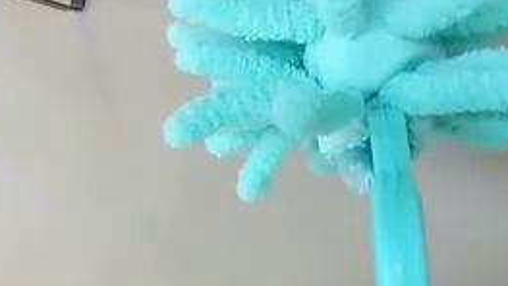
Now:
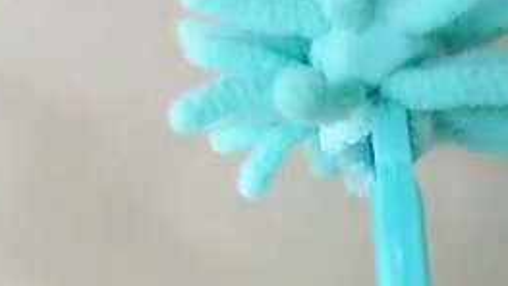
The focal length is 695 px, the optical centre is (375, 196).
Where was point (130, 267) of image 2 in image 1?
out of view
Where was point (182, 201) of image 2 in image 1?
out of view
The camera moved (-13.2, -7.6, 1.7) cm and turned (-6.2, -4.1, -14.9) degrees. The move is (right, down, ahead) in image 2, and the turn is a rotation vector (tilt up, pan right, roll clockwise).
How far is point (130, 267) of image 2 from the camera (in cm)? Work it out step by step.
Same point in image 1: out of view, so can't triangulate
Estimated depth ≈ 47.5 cm
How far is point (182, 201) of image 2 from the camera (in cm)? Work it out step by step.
Same point in image 1: out of view, so can't triangulate
Estimated depth ≈ 45.6 cm
